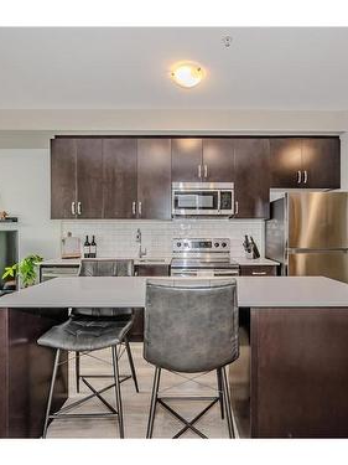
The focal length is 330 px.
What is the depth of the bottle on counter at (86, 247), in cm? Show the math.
Edge pixels: (86, 234), (85, 258)
Actual span ≈ 29.9 cm
Span in pixels = √((86 - 85)² + (258 - 234)²) = 24 px
Depth = focal length × actual span / span in pixels = 330 × 29.9 / 24 = 411.1 cm
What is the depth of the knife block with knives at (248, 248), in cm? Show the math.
Edge pixels: (245, 234), (250, 259)
Actual span ≈ 32.5 cm
Span in pixels = √((250 - 245)² + (259 - 234)²) = 25 px
Depth = focal length × actual span / span in pixels = 330 × 32.5 / 25 = 429.0 cm
